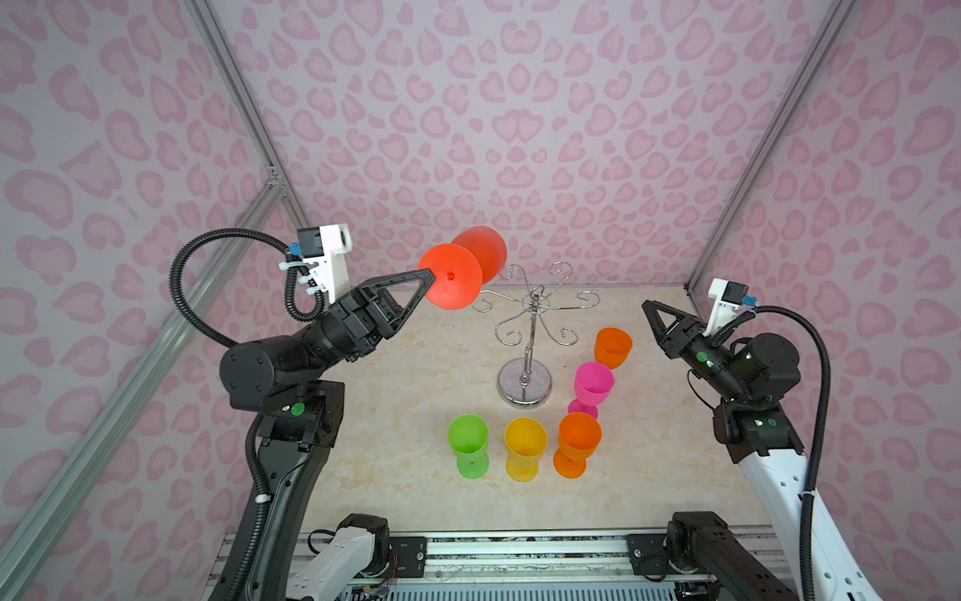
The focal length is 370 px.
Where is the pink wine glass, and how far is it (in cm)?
(593, 382), 87.6 cm
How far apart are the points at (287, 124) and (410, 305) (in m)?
0.73
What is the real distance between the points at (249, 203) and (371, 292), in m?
0.66
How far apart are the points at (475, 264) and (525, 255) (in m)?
0.78
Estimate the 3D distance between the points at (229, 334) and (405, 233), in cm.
51.1
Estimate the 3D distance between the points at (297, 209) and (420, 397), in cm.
60.3
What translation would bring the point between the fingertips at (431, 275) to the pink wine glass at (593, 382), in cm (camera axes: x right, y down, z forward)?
30.5, 20.0, 44.8
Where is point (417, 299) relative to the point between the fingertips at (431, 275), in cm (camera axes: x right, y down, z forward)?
-1.6, 2.8, -0.1
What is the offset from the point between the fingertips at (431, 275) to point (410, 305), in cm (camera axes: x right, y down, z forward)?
-2.4, 3.4, -0.2
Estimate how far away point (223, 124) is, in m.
0.78
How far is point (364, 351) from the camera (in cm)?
39.8
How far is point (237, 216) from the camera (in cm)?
82.1
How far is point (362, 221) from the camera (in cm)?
106.9
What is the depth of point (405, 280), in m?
0.42
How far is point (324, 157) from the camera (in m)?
0.93
